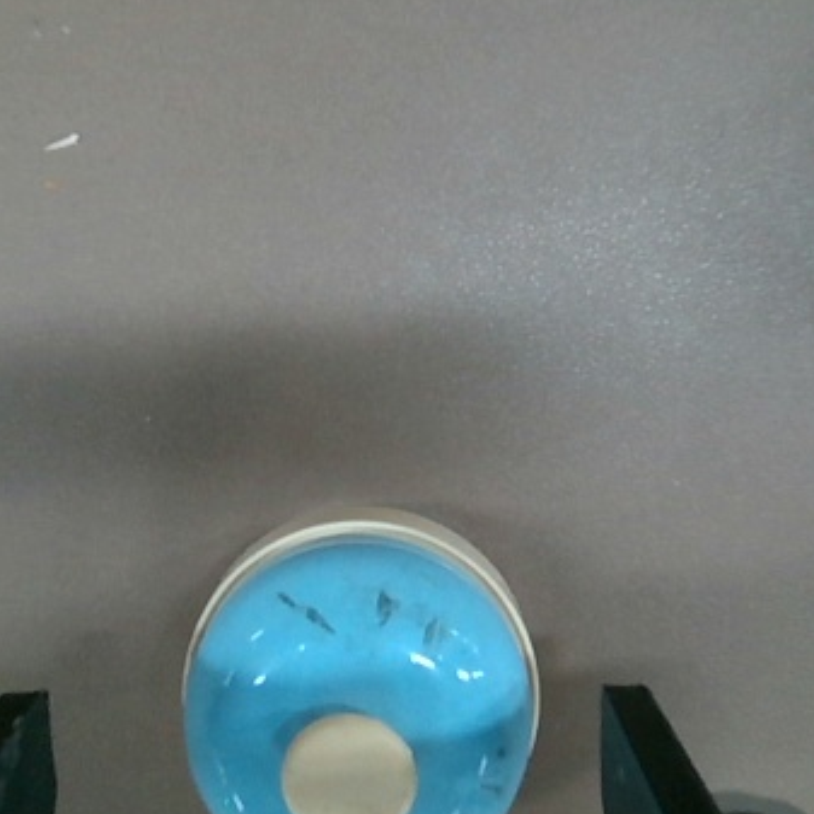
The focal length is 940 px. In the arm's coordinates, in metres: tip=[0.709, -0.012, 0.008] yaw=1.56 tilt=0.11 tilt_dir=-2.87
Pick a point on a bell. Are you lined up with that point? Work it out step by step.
Bell: pixel (361, 704)
Going straight down, the gripper lands at: (325, 706)
Gap right in the image ≈ 0.008 m
Gap up in the image ≈ 0.009 m
Image right, in the arm's axes = (cos(yaw), sin(yaw)) = (cos(1.56), sin(1.56)) = (0.011, 1.000)
Image up, in the arm's axes = (-sin(yaw), cos(yaw)) = (-1.000, 0.011)
Move = gap right × image right + gap up × image up = 0.008 × (0.011, 1.000) + 0.009 × (-1.000, 0.011) = (-0.009, 0.008) m
Goal = tip + move = (0.709, -0.012) + (-0.009, 0.008) = (0.700, -0.004) m
Distance to move = √((-0.009)² + 0.008²) = 0.012 m
Lined up (within 0.02 m)? 0.012 < 0.02, so yes
